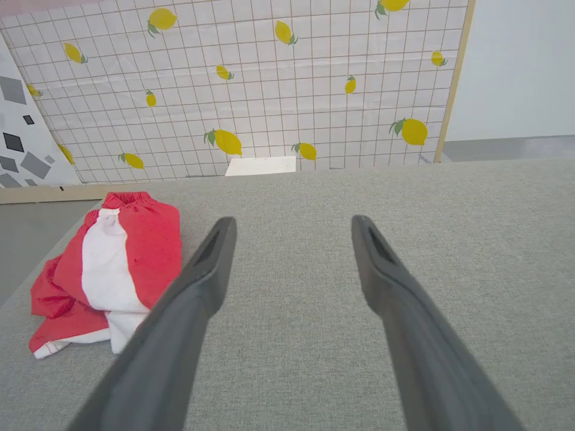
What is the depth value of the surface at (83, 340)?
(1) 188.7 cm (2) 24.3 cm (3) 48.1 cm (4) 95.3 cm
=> 2
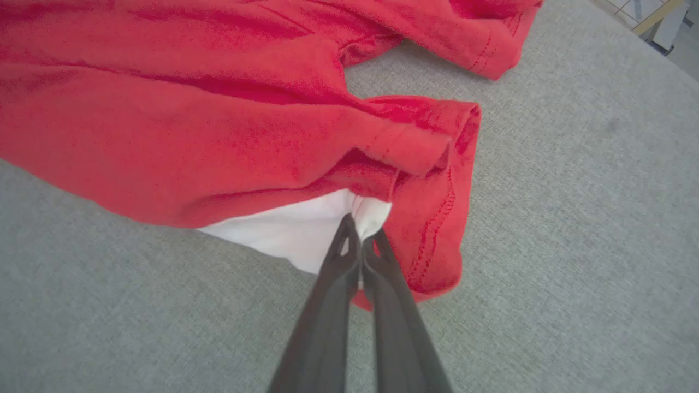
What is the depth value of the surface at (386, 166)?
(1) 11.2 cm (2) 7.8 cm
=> 1
